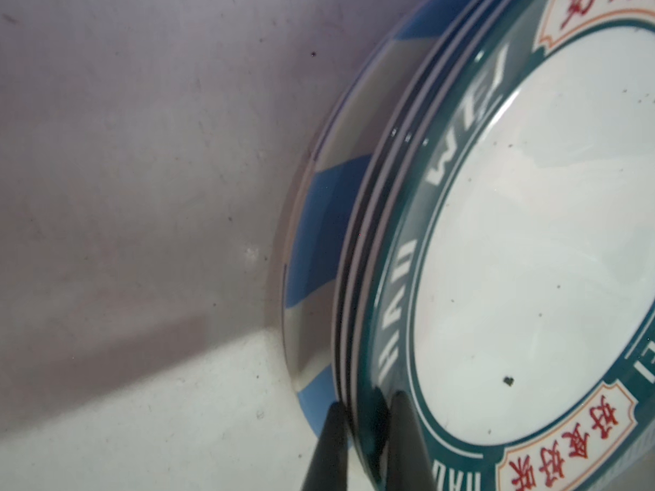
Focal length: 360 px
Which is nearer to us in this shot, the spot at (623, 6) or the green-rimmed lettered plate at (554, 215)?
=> spot at (623, 6)
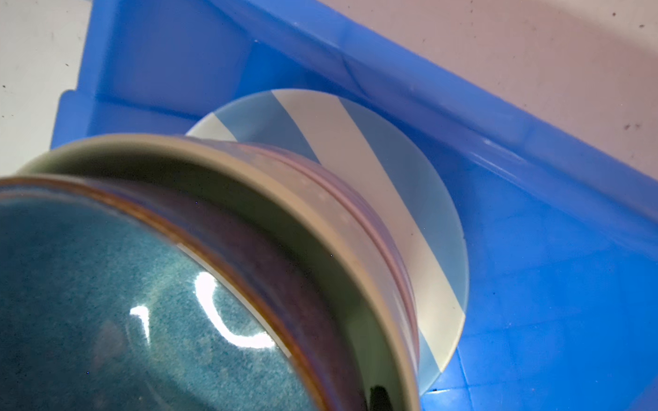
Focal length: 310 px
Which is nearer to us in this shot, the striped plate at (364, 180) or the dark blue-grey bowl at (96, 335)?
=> dark blue-grey bowl
